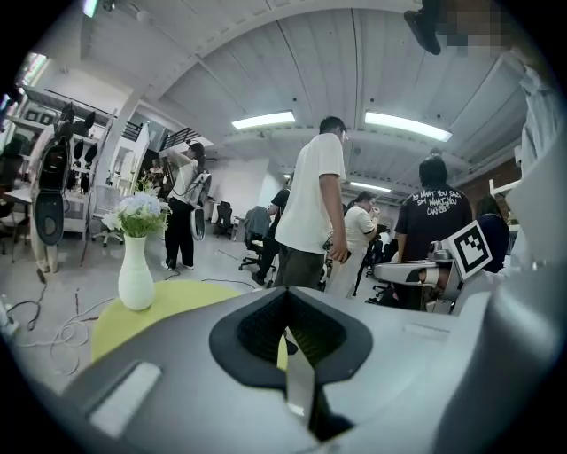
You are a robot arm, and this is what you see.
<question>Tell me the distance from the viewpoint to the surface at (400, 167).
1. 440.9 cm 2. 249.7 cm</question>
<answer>2.</answer>
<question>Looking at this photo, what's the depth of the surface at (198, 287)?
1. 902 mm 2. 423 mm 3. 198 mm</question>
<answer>2.</answer>
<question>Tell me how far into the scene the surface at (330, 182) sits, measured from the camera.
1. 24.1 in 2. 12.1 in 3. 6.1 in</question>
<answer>1.</answer>
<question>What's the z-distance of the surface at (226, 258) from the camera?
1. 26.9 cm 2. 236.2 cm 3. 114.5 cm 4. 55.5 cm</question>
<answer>2.</answer>
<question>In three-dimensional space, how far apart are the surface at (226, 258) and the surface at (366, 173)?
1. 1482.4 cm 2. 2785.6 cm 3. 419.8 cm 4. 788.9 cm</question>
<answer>3.</answer>
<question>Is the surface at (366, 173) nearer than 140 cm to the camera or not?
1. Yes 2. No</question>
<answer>2.</answer>
